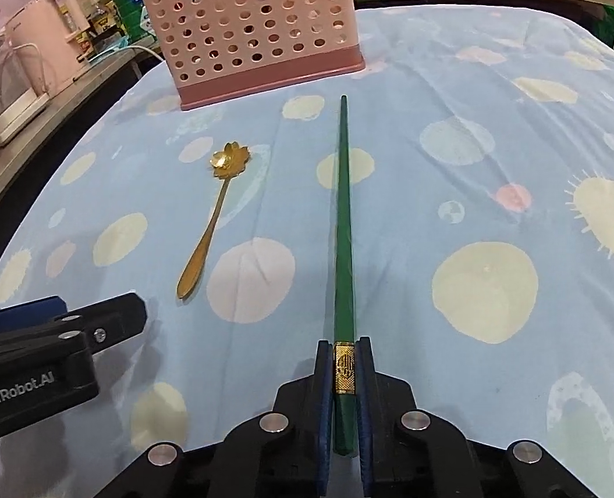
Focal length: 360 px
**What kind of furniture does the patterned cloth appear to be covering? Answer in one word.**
Table

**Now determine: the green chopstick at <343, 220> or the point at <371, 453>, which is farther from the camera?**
Of the green chopstick at <343, 220> and the point at <371, 453>, the more remote from the camera is the green chopstick at <343, 220>.

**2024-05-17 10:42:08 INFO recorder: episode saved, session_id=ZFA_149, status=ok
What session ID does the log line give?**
The session ID is ZFA_149.

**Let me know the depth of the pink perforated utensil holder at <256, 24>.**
In camera coordinates, the pink perforated utensil holder at <256, 24> has a depth of 0.263m.

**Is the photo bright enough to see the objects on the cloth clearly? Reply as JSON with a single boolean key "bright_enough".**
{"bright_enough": true}

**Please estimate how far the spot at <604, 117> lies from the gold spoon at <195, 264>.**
The direct distance between the spot at <604, 117> and the gold spoon at <195, 264> works out to 0.290m.

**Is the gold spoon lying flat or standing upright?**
The gold spoon is lying flat on the cloth.

